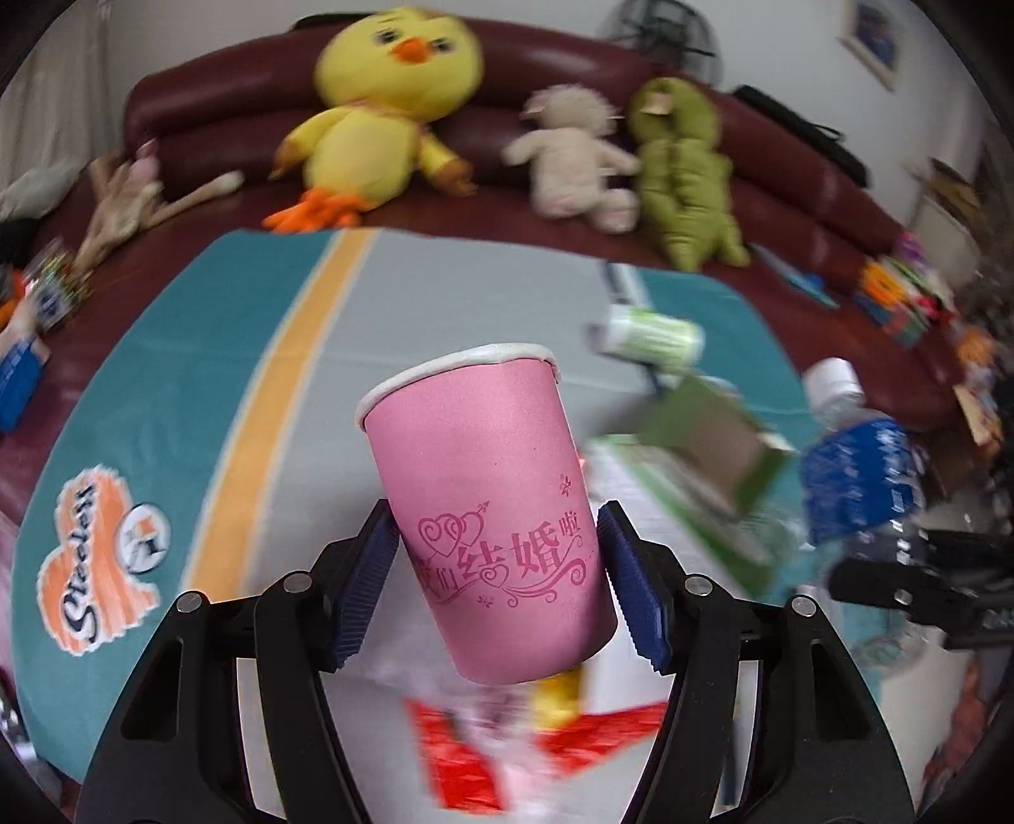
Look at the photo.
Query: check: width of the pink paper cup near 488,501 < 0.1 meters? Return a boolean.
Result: true
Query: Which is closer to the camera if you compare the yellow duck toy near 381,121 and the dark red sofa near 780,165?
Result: yellow duck toy
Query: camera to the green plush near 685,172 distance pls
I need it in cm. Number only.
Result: 66
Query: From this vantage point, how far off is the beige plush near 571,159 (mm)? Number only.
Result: 704
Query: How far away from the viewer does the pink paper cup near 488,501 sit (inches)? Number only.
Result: 4
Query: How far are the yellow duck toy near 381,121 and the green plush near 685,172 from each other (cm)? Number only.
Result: 64
